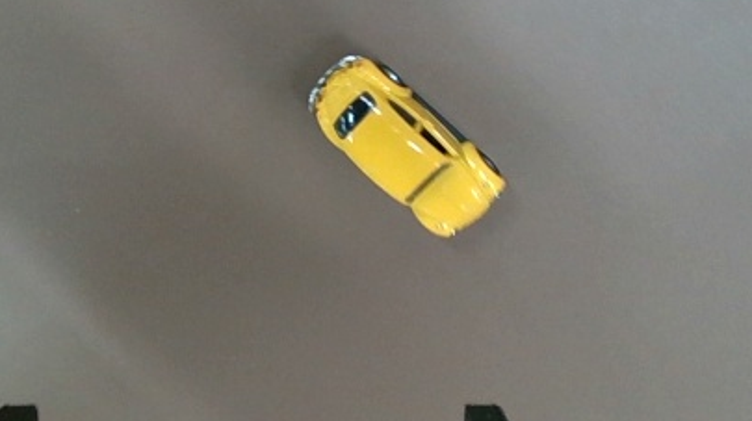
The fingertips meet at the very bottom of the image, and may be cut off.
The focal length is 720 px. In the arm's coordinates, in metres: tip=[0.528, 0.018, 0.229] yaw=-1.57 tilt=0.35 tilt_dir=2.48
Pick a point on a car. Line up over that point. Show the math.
Car: at (411, 147)
Spot straight below the gripper: (368, 129)
Gap right in the picture ~ 0.021 m
Gap up in the picture ~ -0.008 m
Picture right, in the arm's axes = (cos(yaw), sin(yaw)) = (cos(-1.57), sin(-1.57)) = (0.001, -1.000)
Picture up, in the arm's axes = (-sin(yaw), cos(yaw)) = (1.000, 0.001)
Move = gap right * picture right + gap up * picture up = 0.021 * (0.001, -1.000) + (-0.008) * (1.000, 0.001) = (-0.008, -0.021) m
Goal = tip + move = (0.528, 0.018) + (-0.008, -0.021) = (0.520, -0.003) m
Length of the move = sqrt((-0.008)**2 + (-0.021)**2) = 0.022 m
Lined up before the move (within 0.02 m)? 0.022 >= 0.02, so no
